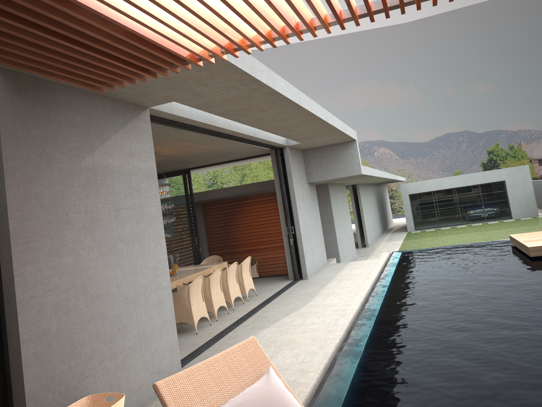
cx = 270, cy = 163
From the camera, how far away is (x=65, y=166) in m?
4.31

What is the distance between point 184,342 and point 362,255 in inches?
517

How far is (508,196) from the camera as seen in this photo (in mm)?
25383

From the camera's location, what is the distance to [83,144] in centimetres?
459

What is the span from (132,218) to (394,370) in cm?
318

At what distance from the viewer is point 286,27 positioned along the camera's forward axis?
11.9 ft

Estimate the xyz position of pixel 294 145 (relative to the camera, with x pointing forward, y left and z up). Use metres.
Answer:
(11.65, -0.57, 0.47)

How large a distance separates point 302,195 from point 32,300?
8.80 meters

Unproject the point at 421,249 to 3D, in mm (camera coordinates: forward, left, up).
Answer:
(13663, -4383, -2484)

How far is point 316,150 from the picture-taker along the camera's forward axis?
12.8 metres

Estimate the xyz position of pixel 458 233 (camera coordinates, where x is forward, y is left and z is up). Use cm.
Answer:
(2225, -890, -329)

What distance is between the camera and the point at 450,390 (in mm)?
4147

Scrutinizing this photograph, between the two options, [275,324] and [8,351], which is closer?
[8,351]

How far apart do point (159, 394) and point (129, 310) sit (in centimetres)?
299

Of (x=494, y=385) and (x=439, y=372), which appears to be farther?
(x=439, y=372)

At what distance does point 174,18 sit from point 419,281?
25.2 feet

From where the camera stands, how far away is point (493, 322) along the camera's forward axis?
5.87m

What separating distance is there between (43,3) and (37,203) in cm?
193

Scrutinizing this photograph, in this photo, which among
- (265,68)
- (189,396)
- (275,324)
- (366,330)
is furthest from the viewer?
(275,324)

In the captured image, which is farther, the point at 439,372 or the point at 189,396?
the point at 439,372

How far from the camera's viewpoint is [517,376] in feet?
13.8

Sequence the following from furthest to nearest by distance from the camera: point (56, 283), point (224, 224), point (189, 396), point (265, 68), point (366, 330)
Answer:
1. point (224, 224)
2. point (366, 330)
3. point (265, 68)
4. point (56, 283)
5. point (189, 396)

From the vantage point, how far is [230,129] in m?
8.22
